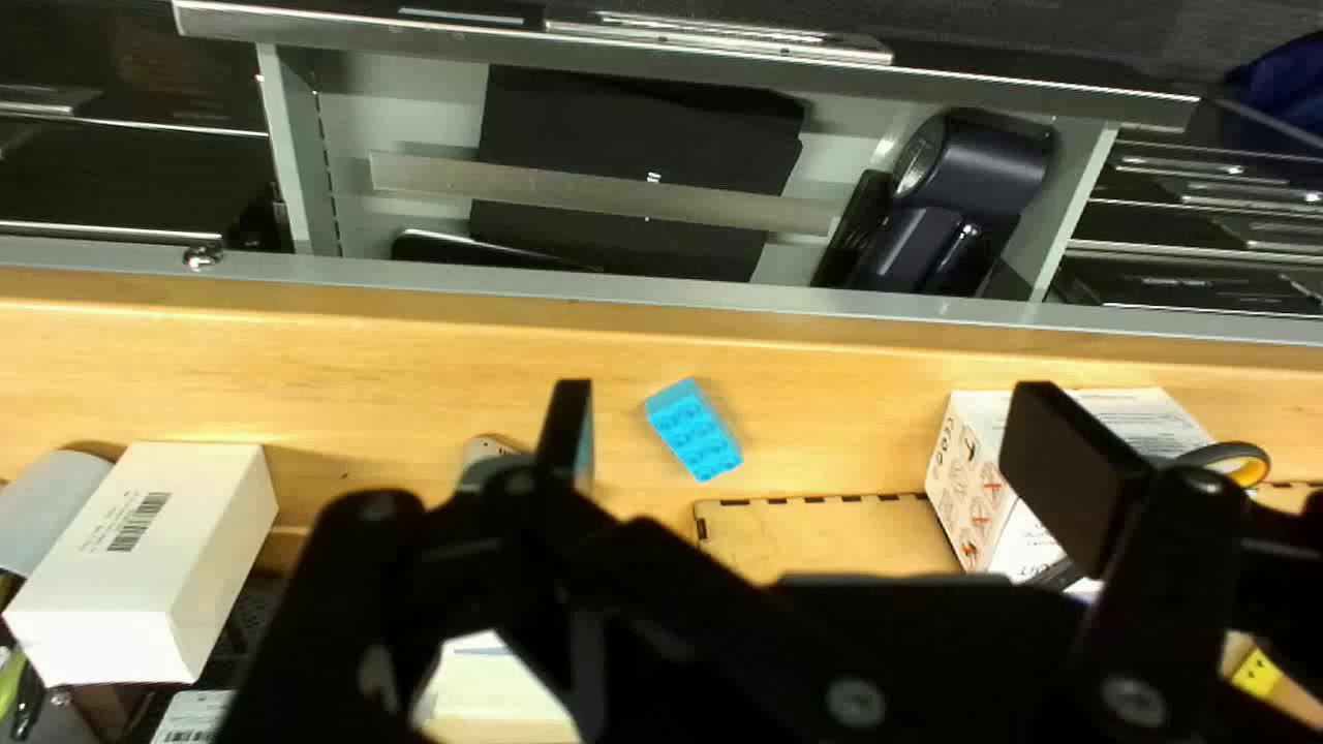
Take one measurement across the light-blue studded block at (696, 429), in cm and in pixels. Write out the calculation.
Actual size ≈ 4.1 cm
Edges: (670, 448), (718, 414)
Apparent size = √((718 − 670)² + (448 − 414)²) = 59 px
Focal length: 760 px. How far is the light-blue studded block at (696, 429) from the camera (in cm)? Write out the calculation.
Depth = focal length × actual size ÷ apparent size = 760 × 4.1 ÷ 59 = 52.8 cm
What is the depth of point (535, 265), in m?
0.57
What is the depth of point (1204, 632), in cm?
7.8
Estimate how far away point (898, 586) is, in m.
0.10
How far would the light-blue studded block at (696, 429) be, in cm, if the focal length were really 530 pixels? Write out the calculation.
Depth = focal length × actual size ÷ apparent size = 530 × 4.1 ÷ 59 = 36.8 cm
